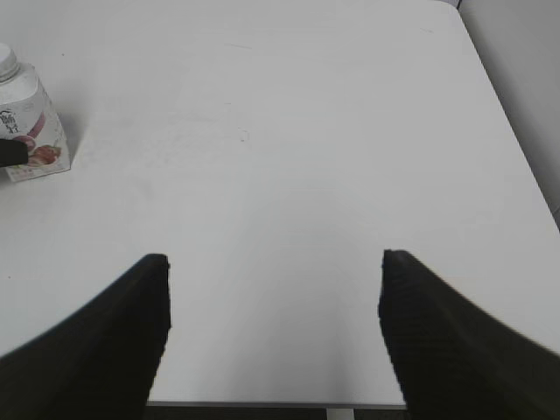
What's the distance to the surface at (249, 319) from the camera position? I need it in centimeters. Roughly is fine. Leave out the unit.

36

Need depth of the bottle at (31, 122) from the camera. I need it in centimeters. Roughly is fine. Leave out the unit.

41

The surface at (153, 352) and the surface at (262, 116): which is further from the camera?

surface at (262, 116)

Tell me the distance from the camera to the surface at (75, 244). I need it in centimeters. Roughly is fine. Leave out the unit.

40

How long would a straight line from the surface at (521, 303) to the bottle at (31, 122) be? I need it in centimeters. Roughly is fine. Leave out the unit.

48

